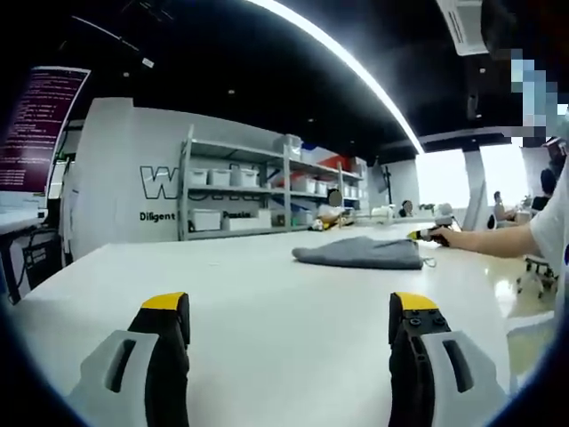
How far does the spot at pixel (300, 205) lie from the point of view of this shot? Tell me briefly.
Answer:
384 cm from the camera.
How far does the spot at pixel (224, 166) lie from the point of view of this shot? Tell me briefly.
Answer:
285 cm from the camera.
How far does the spot at pixel (274, 332) lie from the point of view of this shot? Tell me briefly.
Answer:
17 cm from the camera.
How far does the spot at pixel (386, 76) lie from the point of view of this shot? Tell me briefly.
Answer:
207 cm from the camera.
How far does the spot at pixel (336, 145) lie from the point of view of this shot? Tell me briefly.
Answer:
456 cm from the camera.
